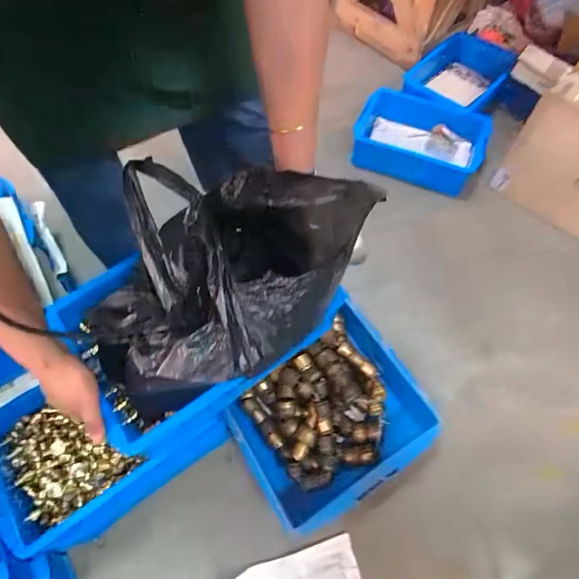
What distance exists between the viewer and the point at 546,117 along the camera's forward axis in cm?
98.8

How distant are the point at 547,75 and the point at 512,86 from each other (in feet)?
0.928

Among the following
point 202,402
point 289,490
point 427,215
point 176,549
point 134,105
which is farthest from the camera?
point 427,215

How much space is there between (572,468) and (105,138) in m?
1.238

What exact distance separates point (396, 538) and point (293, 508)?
1.225 ft

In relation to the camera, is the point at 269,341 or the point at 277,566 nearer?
the point at 269,341

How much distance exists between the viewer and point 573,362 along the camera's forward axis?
1049 mm

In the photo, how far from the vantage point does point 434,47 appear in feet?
4.166

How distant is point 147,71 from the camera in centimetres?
57.6

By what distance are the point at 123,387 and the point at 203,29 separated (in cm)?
51.3

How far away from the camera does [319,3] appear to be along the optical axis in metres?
0.373

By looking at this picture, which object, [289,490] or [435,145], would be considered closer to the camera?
[289,490]

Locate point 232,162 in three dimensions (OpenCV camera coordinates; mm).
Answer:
(-94, -211, 660)

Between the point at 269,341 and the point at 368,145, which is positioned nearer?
the point at 269,341

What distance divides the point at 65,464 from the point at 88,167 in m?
0.499

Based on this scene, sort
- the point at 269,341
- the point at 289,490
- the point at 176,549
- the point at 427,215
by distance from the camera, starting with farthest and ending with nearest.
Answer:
the point at 427,215 → the point at 289,490 → the point at 176,549 → the point at 269,341

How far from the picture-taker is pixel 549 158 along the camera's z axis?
1007 millimetres

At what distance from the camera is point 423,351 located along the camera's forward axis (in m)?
1.229

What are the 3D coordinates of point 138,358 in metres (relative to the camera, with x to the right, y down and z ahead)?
(-0.162, 0.074, 0.428)

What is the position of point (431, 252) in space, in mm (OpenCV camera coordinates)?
(494, -127, 1379)

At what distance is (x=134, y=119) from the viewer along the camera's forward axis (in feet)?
1.969

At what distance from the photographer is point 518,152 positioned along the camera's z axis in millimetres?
1064

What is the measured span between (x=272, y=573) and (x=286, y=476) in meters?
0.164
